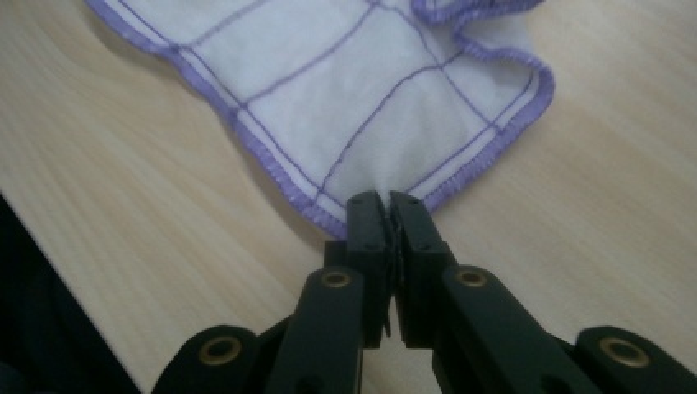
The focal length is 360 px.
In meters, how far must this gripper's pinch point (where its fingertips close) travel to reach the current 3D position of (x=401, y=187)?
0.015

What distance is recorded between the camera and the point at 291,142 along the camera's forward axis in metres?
0.130

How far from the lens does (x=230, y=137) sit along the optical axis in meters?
0.145

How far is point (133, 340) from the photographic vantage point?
11.7 centimetres

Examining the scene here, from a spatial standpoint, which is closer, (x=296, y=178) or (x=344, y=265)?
(x=344, y=265)

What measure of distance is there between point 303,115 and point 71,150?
96 mm

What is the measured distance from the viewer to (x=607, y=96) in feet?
0.512

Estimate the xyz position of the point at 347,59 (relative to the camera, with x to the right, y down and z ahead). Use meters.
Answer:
(0.000, -0.057, 0.147)

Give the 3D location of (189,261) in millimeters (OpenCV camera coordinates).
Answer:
(-57, 23, 128)

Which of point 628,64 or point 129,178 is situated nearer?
point 129,178

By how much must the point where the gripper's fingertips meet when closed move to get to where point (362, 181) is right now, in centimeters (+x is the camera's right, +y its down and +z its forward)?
(-0.4, -1.2, 0.6)

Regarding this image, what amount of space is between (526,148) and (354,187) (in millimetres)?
79

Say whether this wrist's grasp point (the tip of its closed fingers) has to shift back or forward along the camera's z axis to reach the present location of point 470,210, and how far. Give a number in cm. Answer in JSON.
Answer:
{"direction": "forward", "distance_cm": 2.3}

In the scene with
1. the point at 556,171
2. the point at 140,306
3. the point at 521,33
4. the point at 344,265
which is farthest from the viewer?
the point at 521,33

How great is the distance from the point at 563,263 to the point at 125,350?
0.154 m

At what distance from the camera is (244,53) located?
0.158m

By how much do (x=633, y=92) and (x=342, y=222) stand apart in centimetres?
14.6

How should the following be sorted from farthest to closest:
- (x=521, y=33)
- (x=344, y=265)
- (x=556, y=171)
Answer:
1. (x=521, y=33)
2. (x=556, y=171)
3. (x=344, y=265)

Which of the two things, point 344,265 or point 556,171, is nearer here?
point 344,265

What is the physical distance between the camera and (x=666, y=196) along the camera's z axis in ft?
0.456

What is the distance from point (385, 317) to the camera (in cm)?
8.1

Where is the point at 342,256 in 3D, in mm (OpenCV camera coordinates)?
(-1, 14, 82)

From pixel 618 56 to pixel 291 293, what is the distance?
0.180 metres

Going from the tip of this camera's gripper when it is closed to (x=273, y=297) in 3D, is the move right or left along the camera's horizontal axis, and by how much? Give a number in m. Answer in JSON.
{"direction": "left", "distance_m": 0.034}

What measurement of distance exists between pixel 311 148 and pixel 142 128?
76mm

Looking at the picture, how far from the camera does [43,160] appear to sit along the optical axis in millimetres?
141

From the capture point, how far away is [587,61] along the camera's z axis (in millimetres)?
163
